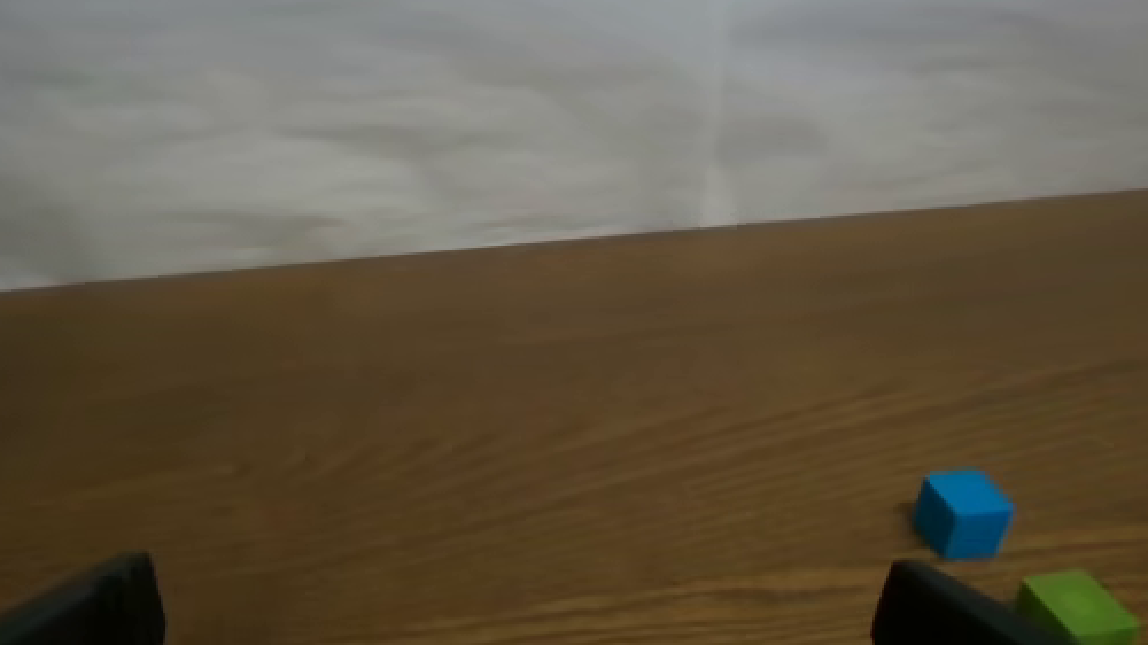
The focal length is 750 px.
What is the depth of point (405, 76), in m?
0.573
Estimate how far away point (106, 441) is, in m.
0.425
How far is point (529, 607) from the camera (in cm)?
31.3
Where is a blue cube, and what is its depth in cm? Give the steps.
Pixel: (960, 513)
Edge pixels: (963, 471), (963, 558)
Span in the image = 558 - 471 = 87 px
Actual span ≈ 3.8 cm
Depth = focal length * actual span / span in the image = 750 * 3.8 / 87 = 32.8 cm
